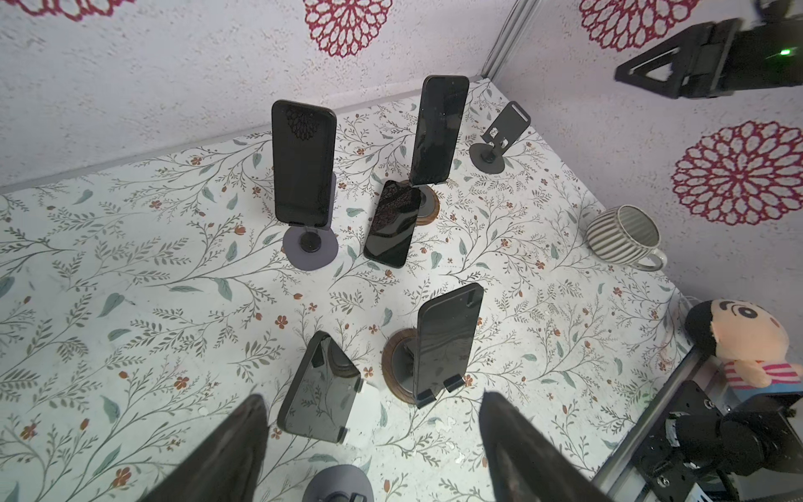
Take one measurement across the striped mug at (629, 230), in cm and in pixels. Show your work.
Real size ~ 10.7 cm
Opposite edges: (622, 264), (635, 206)
Size in pixels = sqrt((635 - 622)**2 + (264 - 206)**2) = 59 px
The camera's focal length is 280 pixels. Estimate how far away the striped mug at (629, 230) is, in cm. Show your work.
Distance from the camera = focal length * real size / size in pixels = 280 * 10.7 / 59 = 50.8 cm
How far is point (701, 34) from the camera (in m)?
0.30
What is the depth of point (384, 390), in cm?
38.0
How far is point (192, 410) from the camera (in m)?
0.33
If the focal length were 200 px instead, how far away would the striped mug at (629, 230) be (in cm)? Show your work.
Distance from the camera = focal length * real size / size in pixels = 200 * 10.7 / 59 = 36.3 cm
